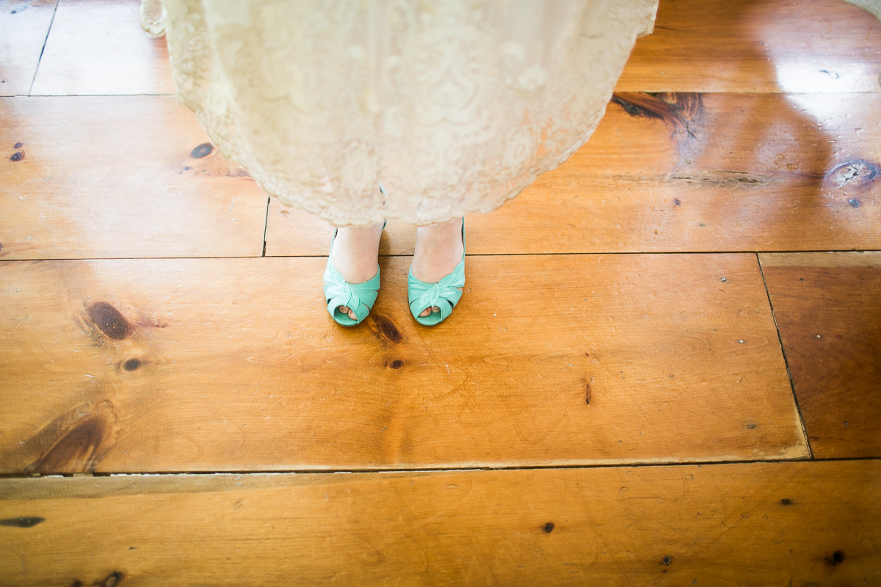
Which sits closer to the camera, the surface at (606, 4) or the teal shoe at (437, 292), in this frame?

the surface at (606, 4)

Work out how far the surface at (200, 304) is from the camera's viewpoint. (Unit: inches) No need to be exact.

about 36 in

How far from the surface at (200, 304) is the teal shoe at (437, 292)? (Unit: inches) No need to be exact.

about 14 in

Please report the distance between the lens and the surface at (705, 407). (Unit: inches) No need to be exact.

about 34 in

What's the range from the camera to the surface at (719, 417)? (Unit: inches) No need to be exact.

about 34 in

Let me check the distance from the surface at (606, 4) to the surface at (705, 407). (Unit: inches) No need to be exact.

about 23 in

